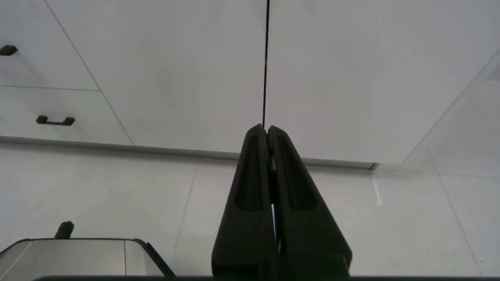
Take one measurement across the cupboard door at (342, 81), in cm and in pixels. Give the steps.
Real span ~ 35.1 cm
Opposite edges: (269, 81), (469, 81)
Span in pixels = 469 - 269 = 200 px
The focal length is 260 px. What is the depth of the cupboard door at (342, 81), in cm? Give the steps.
Depth = focal length * real span / span in pixels = 260 * 35.1 / 200 = 45.6 cm
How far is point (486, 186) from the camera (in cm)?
74.5
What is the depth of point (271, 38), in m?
0.424
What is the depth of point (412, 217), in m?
0.691
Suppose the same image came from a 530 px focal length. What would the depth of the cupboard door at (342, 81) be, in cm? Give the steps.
Depth = focal length * real span / span in pixels = 530 * 35.1 / 200 = 93.0 cm
